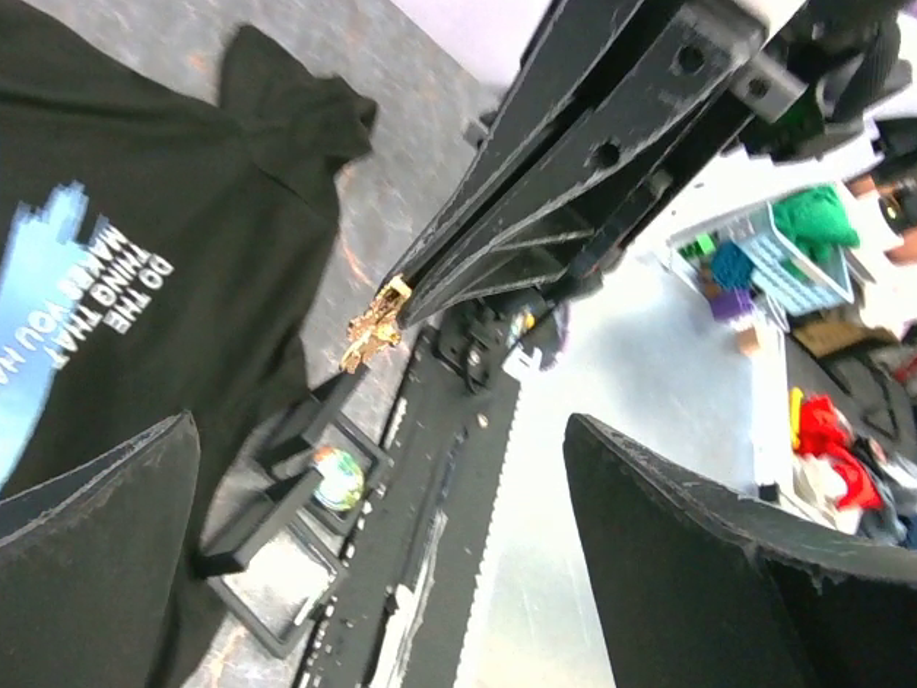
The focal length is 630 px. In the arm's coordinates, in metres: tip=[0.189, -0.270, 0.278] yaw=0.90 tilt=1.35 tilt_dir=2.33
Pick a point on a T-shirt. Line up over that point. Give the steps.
T-shirt: pixel (48, 231)
Spot straight below the gripper: (131, 546)
Error right in the image ≈ -0.078 m
Error up in the image ≈ 0.181 m
Image right, in the arm's axes = (cos(yaw), sin(yaw)) = (cos(0.90), sin(0.90)) = (0.622, 0.783)
Image up, in the arm's axes = (-sin(yaw), cos(yaw)) = (-0.783, 0.622)
Move = error right × image right + error up × image up = -0.078 × (0.622, 0.783) + 0.181 × (-0.783, 0.622) = (-0.190, 0.052) m
Target = tip + move = (0.189, -0.270) + (-0.190, 0.052) = (-0.001, -0.218) m
Length of the move = √((-0.190)² + 0.052²) = 0.197 m
Lined up before moving (within 0.02 m)? 0.197 ≥ 0.02, so no
